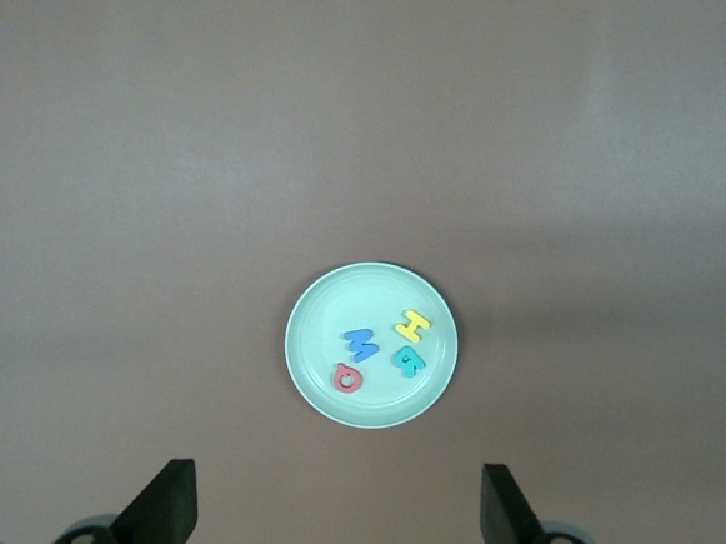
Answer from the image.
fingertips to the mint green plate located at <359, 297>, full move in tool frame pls Left 0.3 centimeters, up 3.6 centimeters and forward 41.1 centimeters.
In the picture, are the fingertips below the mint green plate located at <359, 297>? Yes.
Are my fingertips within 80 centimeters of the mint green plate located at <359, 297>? Yes.
